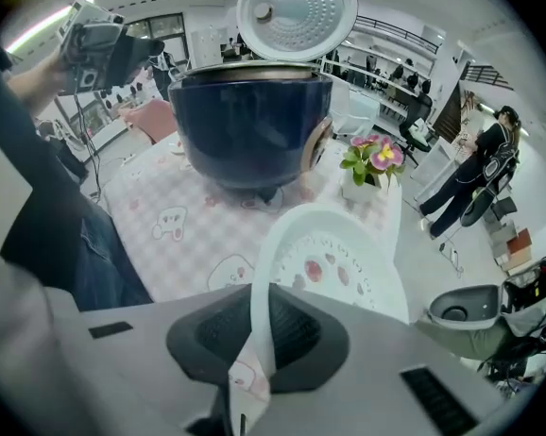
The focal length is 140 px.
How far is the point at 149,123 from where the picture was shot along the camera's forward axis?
2.461 ft

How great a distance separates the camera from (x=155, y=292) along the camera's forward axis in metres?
0.194

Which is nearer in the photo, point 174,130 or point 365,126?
point 174,130

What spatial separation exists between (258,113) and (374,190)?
0.260m

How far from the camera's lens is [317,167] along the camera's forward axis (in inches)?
14.36

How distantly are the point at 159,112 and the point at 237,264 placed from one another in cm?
122.6

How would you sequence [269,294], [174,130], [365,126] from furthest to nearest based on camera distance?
[365,126], [174,130], [269,294]

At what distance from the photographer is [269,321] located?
0.300ft

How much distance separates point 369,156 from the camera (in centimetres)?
20.7

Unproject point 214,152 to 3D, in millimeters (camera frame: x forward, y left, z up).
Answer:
(180, 81, 92)

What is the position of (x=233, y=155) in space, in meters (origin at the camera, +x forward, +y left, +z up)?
(0.180, 0.053, 0.086)

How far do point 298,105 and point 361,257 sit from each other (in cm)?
20.4

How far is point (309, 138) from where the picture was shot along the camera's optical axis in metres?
0.186

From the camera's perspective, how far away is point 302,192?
0.320m

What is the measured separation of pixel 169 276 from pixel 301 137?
1.034 feet

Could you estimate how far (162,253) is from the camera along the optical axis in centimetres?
23.0

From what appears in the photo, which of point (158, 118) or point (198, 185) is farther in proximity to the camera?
point (158, 118)

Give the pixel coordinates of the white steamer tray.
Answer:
(342,259)
